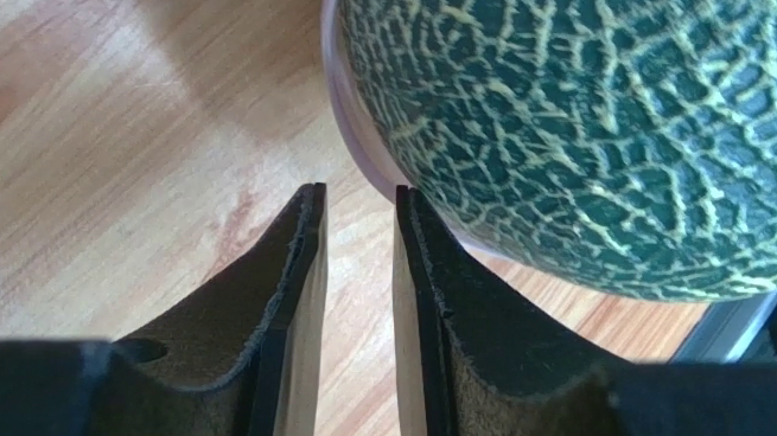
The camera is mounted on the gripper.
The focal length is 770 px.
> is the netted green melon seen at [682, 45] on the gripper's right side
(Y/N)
Y
